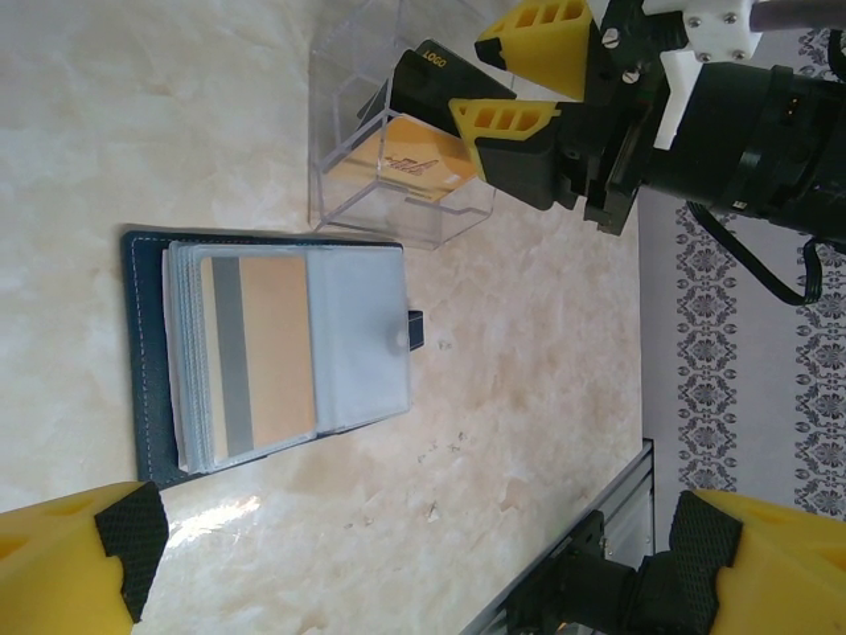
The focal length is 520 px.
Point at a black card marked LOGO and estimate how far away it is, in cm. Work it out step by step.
Location: (430, 77)
Edges: (428, 123), (467, 62)
Size in the image = √((467 − 428)² + (123 − 62)²) = 72 px
True size ≈ 3.8 cm
Depth = focal length × true size ÷ size in the image = 520 × 3.8 ÷ 72 = 27.4 cm
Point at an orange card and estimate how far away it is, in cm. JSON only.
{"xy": [422, 166], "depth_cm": 28.5}
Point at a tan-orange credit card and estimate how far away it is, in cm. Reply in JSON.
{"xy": [278, 347], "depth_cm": 24.0}
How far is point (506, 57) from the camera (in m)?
0.26
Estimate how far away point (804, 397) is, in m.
0.62
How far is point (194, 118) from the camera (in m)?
0.22
